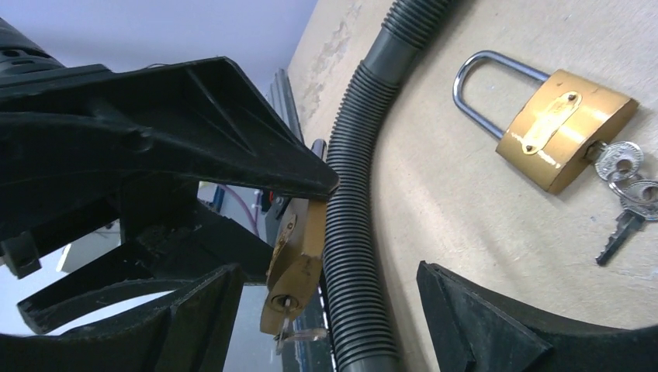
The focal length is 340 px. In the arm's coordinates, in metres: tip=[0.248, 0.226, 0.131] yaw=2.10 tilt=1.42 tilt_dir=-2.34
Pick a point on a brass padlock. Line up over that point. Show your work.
Brass padlock: at (574, 115)
Where the gripper would land: (329, 272)
Offset right in the image ≈ 0.079 m
Offset up in the image ≈ 0.077 m
Image right, in the arm's axes = (cos(yaw), sin(yaw)) = (cos(2.10), sin(2.10)) = (-0.505, 0.863)
Image up, in the arm's axes = (-sin(yaw), cos(yaw)) = (-0.863, -0.505)
Move = offset right * image right + offset up * image up = 0.079 * (-0.505, 0.863) + 0.077 * (-0.863, -0.505) = (-0.106, 0.029) m
Target = tip + move = (0.248, 0.226) + (-0.106, 0.029) = (0.142, 0.255) m
Distance to move = sqrt((-0.106)^2 + 0.029^2) = 0.110 m
Lined up to begin with (within 0.02 m)? 0.110 >= 0.02, so no
